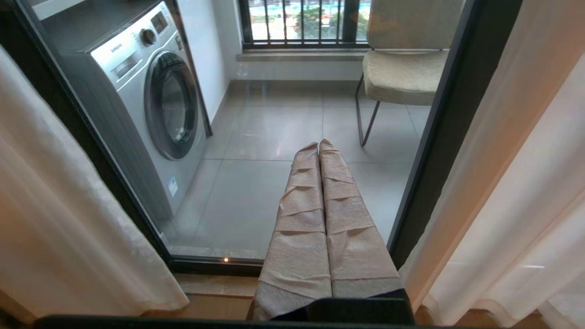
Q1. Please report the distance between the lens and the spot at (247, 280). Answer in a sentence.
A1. The spot at (247, 280) lies at roughly 1090 mm from the camera.

